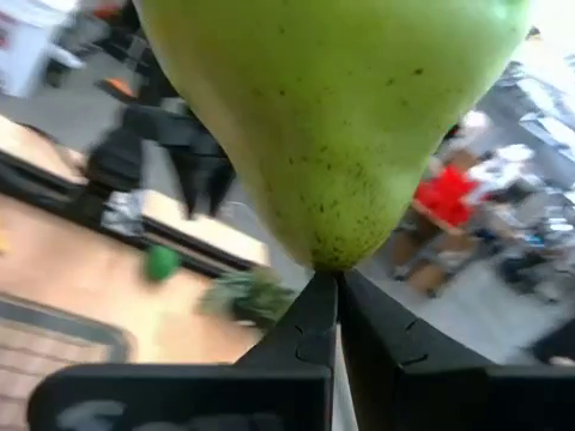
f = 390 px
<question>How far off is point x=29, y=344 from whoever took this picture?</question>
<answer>45.6 cm</answer>
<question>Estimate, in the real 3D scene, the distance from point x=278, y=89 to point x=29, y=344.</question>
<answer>51.4 cm</answer>
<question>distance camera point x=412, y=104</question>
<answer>8.0 cm</answer>
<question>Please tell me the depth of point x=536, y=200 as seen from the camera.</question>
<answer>363.4 cm</answer>
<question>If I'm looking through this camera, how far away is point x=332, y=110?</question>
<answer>7.9 cm</answer>
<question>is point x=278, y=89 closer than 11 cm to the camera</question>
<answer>yes</answer>
